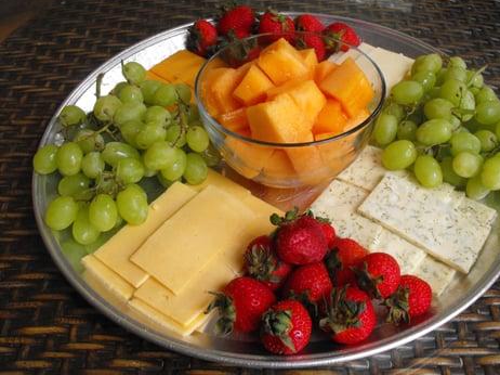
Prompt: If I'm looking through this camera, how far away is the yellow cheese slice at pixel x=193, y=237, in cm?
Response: about 66.0 centimeters

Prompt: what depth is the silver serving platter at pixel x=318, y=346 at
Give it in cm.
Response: about 60.6 centimeters

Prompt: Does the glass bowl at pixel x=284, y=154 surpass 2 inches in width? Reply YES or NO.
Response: YES

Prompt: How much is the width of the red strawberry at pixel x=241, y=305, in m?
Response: about 0.037 meters

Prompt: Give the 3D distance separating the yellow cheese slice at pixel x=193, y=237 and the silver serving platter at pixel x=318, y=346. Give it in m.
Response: about 0.130 meters

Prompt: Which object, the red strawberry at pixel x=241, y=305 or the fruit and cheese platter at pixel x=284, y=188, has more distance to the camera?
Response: the fruit and cheese platter

